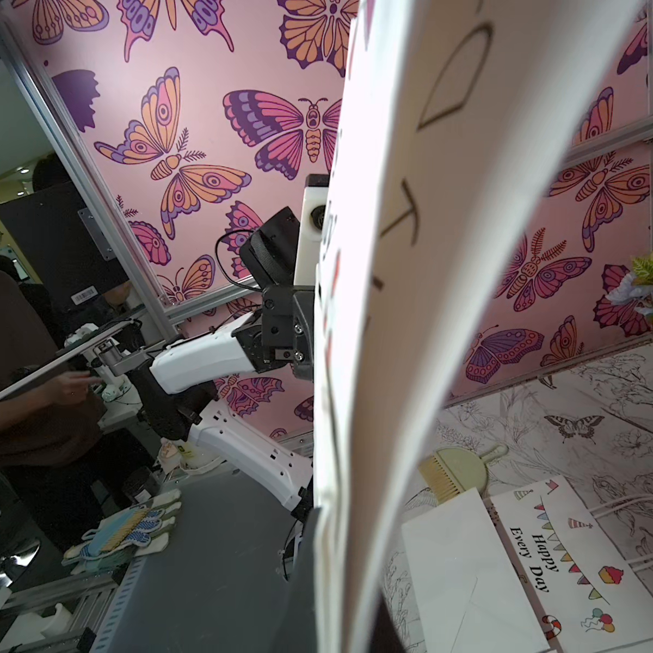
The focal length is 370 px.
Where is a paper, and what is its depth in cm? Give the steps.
Position in the image: (476, 610)
Edges: (420, 609), (513, 568)
Size in pixels = sqrt((513 - 420)^2 + (609 - 568)^2) = 102 px
True size ≈ 13.7 cm
Depth = focal length * true size / size in pixels = 370 * 13.7 / 102 = 49.7 cm
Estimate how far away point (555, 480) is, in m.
0.586
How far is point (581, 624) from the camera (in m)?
0.431
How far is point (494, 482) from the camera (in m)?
0.624
